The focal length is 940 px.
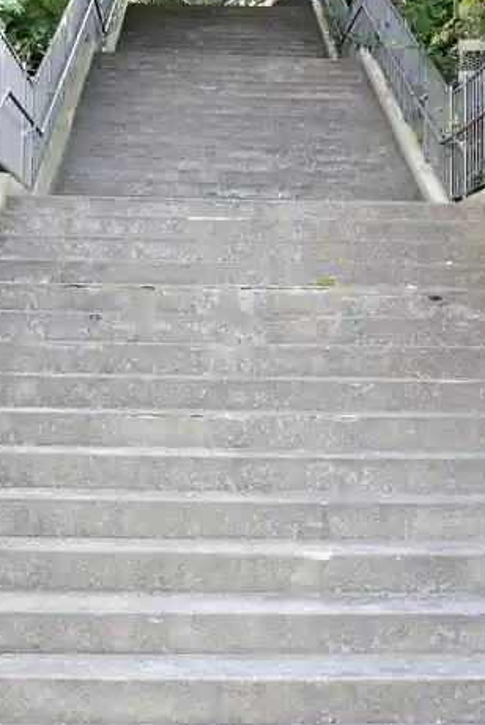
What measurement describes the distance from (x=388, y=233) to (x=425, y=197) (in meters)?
2.52

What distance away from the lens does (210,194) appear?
8.58 meters

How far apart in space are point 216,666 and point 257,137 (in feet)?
23.3

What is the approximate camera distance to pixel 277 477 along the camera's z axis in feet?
14.4

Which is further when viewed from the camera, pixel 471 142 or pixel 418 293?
pixel 471 142

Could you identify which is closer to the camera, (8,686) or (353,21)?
(8,686)

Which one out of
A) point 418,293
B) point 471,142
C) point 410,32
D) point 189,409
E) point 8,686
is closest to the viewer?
point 8,686

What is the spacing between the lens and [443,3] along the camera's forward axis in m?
12.2

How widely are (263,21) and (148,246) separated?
10205 mm

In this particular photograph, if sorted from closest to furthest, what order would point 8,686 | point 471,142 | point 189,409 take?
point 8,686, point 189,409, point 471,142

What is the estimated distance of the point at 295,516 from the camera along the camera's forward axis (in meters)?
4.15

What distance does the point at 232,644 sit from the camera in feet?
12.1

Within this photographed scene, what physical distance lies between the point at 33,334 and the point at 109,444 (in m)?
1.04

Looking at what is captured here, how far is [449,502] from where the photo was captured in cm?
420

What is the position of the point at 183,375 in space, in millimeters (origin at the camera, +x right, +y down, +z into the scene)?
(-313, 65, 5029)

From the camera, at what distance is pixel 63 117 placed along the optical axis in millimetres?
9515

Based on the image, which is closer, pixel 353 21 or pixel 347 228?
pixel 347 228

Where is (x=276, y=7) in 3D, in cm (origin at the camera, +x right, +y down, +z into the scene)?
(62, -647, 1684)

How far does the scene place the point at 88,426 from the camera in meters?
4.58

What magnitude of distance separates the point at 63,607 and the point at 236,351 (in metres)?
1.85

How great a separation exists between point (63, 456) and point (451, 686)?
6.37 ft

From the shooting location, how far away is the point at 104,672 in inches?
137

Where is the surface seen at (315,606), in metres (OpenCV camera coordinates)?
(0.29, 0.96, 3.79)
